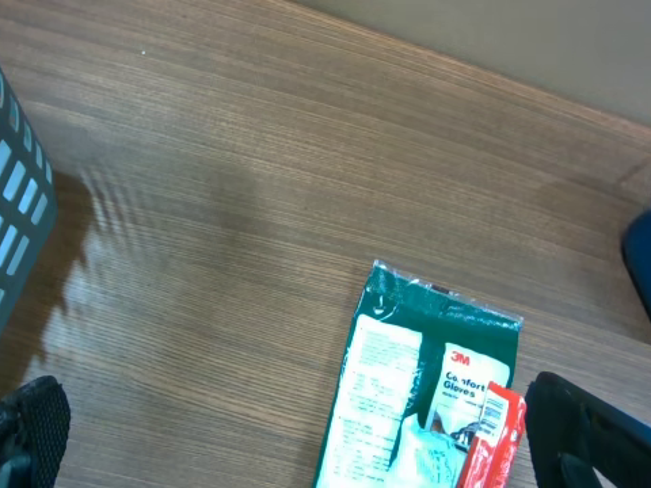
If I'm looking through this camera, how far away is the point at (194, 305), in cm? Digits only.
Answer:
33.3
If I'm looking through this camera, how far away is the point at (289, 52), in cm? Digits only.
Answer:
42.0
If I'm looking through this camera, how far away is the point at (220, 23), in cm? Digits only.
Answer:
41.4
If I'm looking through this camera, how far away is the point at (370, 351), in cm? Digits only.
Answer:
33.7
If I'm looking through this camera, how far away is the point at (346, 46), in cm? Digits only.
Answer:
43.5
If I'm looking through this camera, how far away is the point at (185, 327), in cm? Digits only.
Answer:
32.6
